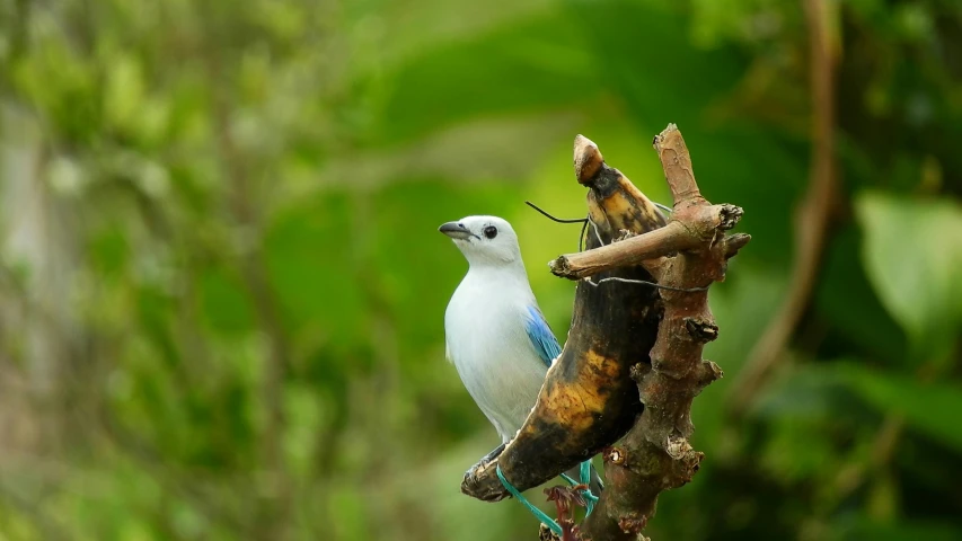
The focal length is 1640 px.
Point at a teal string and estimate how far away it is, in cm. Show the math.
Pixel: (528, 504)
Edges: (495, 471), (561, 534)
Apparent size = √((561 - 495)² + (534 - 471)²) = 91 px
True size ≈ 4.4 cm
Distance from the camera = focal length × true size / apparent size = 1640 × 4.4 / 91 = 79.3 cm
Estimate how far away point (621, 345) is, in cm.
73.3
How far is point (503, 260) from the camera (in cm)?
80.9
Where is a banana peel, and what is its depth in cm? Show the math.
Pixel: (590, 348)
Edges: (539, 484), (637, 189)
Apparent size = √((637 - 539)² + (484 - 189)²) = 311 px
True size ≈ 13.9 cm
Distance from the camera = focal length × true size / apparent size = 1640 × 13.9 / 311 = 73.3 cm
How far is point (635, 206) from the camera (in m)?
0.712
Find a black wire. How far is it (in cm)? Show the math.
Pixel: (556, 219)
Edges: (524, 203), (587, 222)
Apparent size = √((587 - 524)² + (222 - 203)²) = 66 px
True size ≈ 2.9 cm
Distance from the camera = focal length × true size / apparent size = 1640 × 2.9 / 66 = 72.1 cm
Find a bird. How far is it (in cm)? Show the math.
Pixel: (499, 328)
Edges: (474, 218), (593, 493)
Apparent size = √((593 - 474)² + (493 - 218)²) = 300 px
True size ≈ 14.8 cm
Distance from the camera = focal length × true size / apparent size = 1640 × 14.8 / 300 = 80.9 cm
